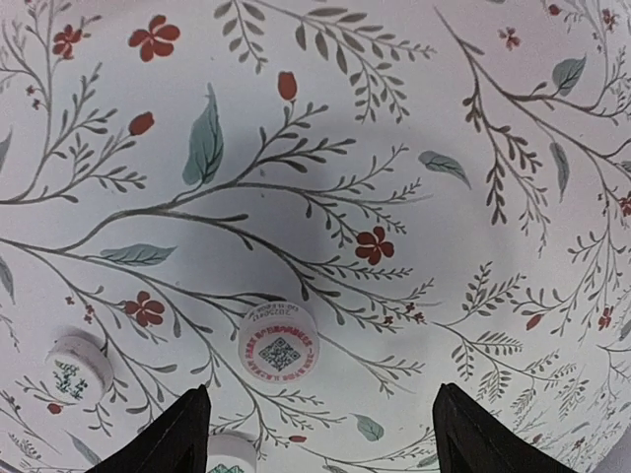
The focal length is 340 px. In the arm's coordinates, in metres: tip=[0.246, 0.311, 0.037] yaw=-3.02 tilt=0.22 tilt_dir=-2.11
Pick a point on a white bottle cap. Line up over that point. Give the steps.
White bottle cap: at (279, 340)
Going straight down, the gripper lands at: (312, 365)
Error right in the picture ≈ -0.011 m
Error up in the picture ≈ 0.011 m
Picture right, in the arm's axes = (cos(yaw), sin(yaw)) = (cos(-3.02), sin(-3.02)) = (-0.993, -0.121)
Picture up, in the arm's axes = (-sin(yaw), cos(yaw)) = (0.121, -0.993)
Move = error right · picture right + error up · picture up = -0.011 · (-0.993, -0.121) + 0.011 · (0.121, -0.993) = (0.012, -0.010) m
Target = tip + move = (0.246, 0.311) + (0.012, -0.010) = (0.258, 0.301) m
Distance to move = √(0.012² + (-0.010)²) = 0.016 m
Lined up before moving (within 0.02 m)? 0.016 < 0.02, so yes
